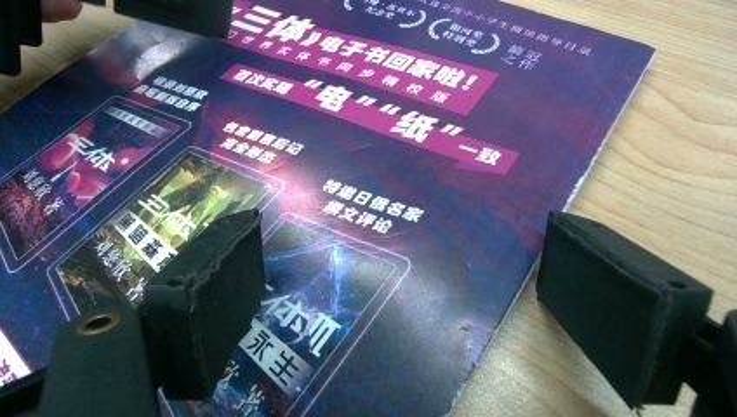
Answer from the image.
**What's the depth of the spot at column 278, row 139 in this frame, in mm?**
128 mm

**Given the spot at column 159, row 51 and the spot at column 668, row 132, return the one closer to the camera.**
the spot at column 668, row 132

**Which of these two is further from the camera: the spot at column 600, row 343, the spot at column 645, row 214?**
the spot at column 645, row 214

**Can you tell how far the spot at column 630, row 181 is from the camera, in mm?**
115 mm

